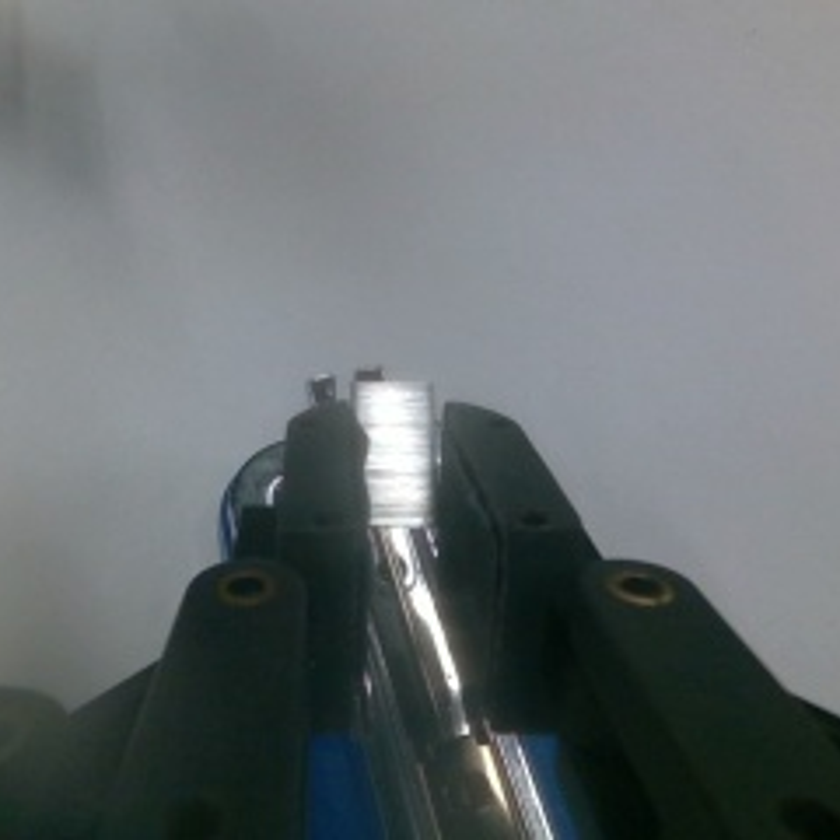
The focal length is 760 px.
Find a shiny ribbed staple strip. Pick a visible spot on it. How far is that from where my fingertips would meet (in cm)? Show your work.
Where the fingertips would meet: pixel (388, 463), depth ≈ 11.2 cm
Shiny ribbed staple strip: pixel (393, 404), depth ≈ 9.7 cm
Forward = object depth − fingertip depth = 9.7 − 11.2 = -1.5 cm
Right of the fingertips ≈ 0.0 cm
Down from the fingertips ≈ -0.8 cm
Total distance = √(forward² + right² + down²) = √((-1.5)² + 0.0² + (-0.8)²) = 1.7 cm
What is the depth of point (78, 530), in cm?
17.0
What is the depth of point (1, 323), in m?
0.207
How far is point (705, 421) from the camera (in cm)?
17.9
